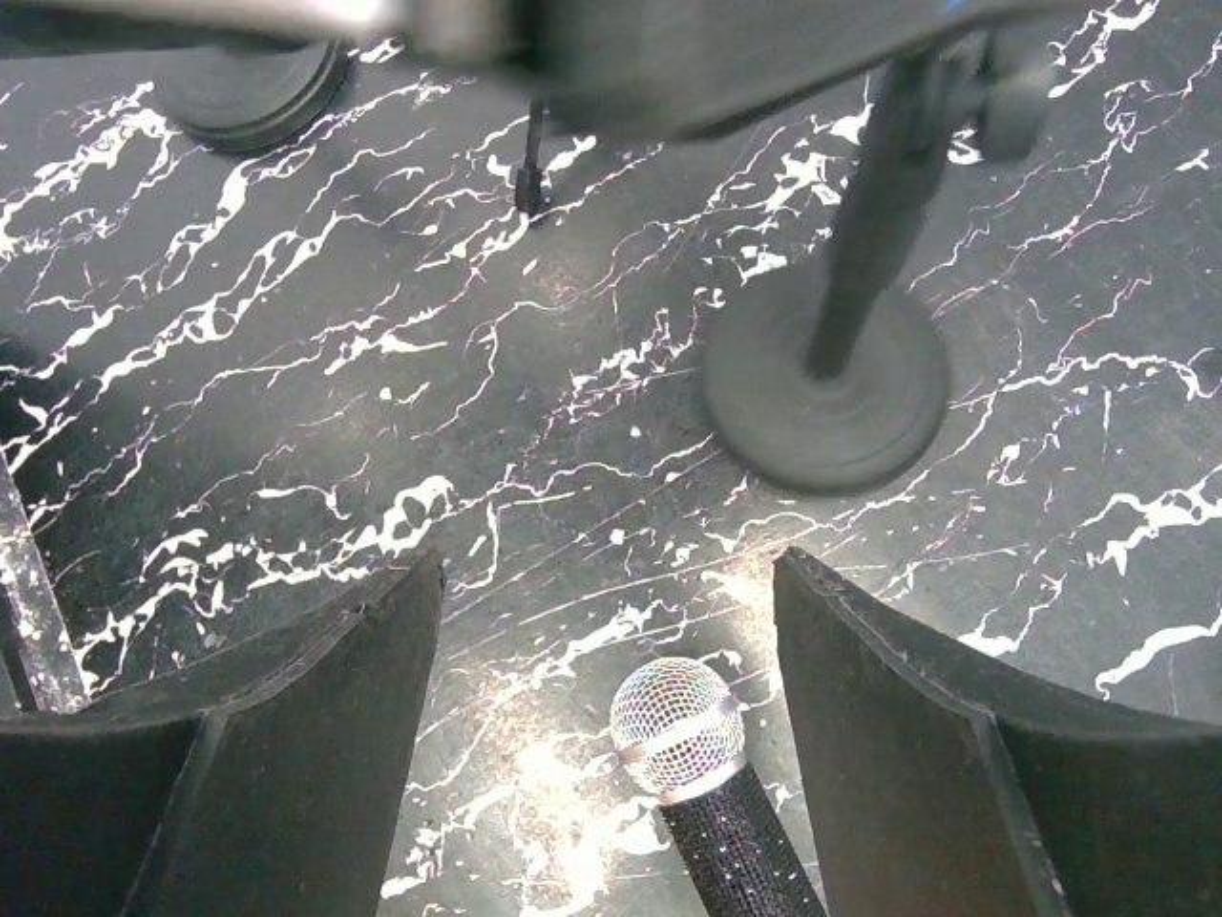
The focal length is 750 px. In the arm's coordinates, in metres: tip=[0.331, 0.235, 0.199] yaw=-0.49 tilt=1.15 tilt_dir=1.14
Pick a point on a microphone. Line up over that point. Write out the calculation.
Microphone: at (676, 721)
Where the gripper would land: (667, 627)
Error right in the picture ≈ 0.006 m
Error up in the picture ≈ -0.035 m
Picture right, in the arm's axes = (cos(yaw), sin(yaw)) = (cos(-0.49), sin(-0.49)) = (0.882, -0.471)
Picture up, in the arm's axes = (-sin(yaw), cos(yaw)) = (0.471, 0.882)
Move = error right × picture right + error up × picture up = 0.006 × (0.882, -0.471) + (-0.035) × (0.471, 0.882) = (-0.011, -0.034) m
Target = tip + move = (0.331, 0.235) + (-0.011, -0.034) = (0.320, 0.201) m
Length of the move = √((-0.011)² + (-0.034)²) = 0.036 m
Lined up before the move (within 0.02 m)? 0.036 ≥ 0.02, so no
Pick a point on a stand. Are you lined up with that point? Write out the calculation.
Stand: at (825, 392)
Where the gripper would land: (667, 627)
Error right in the picture ≈ 0.073 m
Error up in the picture ≈ 0.100 m
Picture right, in the arm's axes = (cos(yaw), sin(yaw)) = (cos(-0.49), sin(-0.49)) = (0.882, -0.471)
Picture up, in the arm's axes = (-sin(yaw), cos(yaw)) = (0.471, 0.882)
Move = error right × picture right + error up × picture up = 0.073 × (0.882, -0.471) + 0.100 × (0.471, 0.882) = (0.111, 0.054) m
Target = tip + move = (0.331, 0.235) + (0.111, 0.054) = (0.442, 0.289) m
Length of the move = √(0.111² + 0.054²) = 0.123 m
Lined up (within 0.02 m)? 0.123 ≥ 0.02, so no
